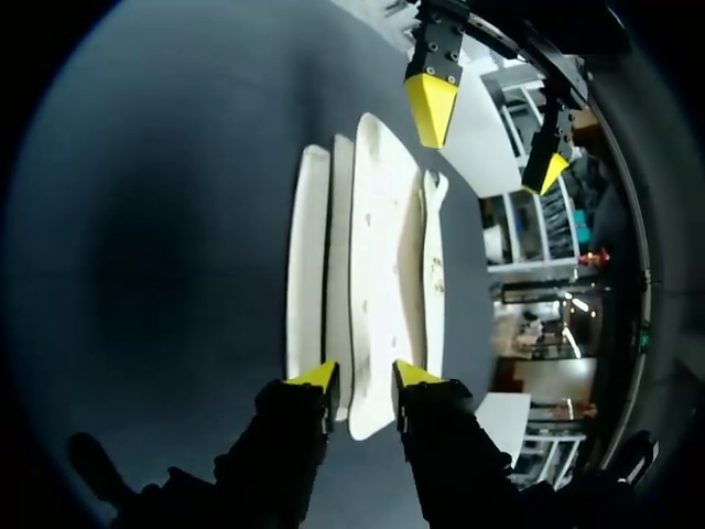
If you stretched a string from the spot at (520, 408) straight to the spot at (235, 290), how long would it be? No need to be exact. 26 in.
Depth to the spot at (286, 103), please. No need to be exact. 6 in.
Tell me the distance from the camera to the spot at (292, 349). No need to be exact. 6 in.
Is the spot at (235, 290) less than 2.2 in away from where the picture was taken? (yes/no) No.
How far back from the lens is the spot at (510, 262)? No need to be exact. 83 in.
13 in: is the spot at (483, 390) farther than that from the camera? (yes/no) Yes.
